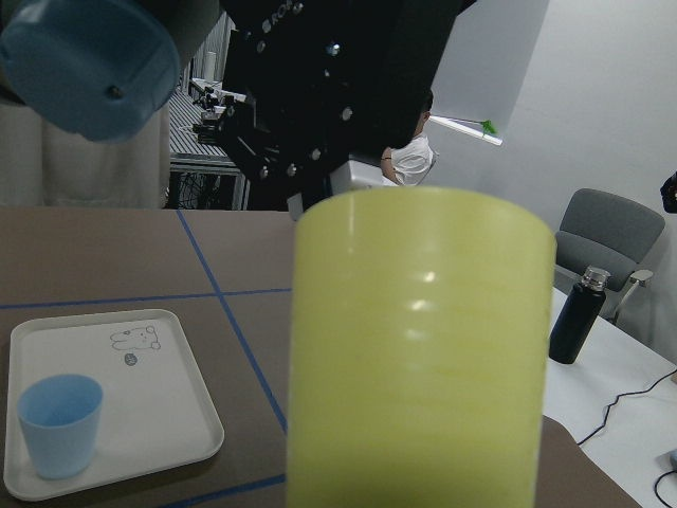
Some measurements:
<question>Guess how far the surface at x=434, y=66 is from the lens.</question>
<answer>approximately 189 millimeters</answer>
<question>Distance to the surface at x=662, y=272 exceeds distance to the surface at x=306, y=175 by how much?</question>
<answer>approximately 2116 millimeters</answer>
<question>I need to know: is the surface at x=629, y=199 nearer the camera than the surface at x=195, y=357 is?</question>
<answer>no</answer>
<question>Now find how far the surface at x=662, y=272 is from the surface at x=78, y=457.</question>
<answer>approximately 2576 millimeters</answer>
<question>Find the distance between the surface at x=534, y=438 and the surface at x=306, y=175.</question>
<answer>approximately 142 millimeters</answer>
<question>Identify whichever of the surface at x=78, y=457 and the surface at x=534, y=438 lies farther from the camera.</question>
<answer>the surface at x=78, y=457</answer>
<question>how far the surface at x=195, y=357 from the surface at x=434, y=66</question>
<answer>approximately 626 millimeters</answer>
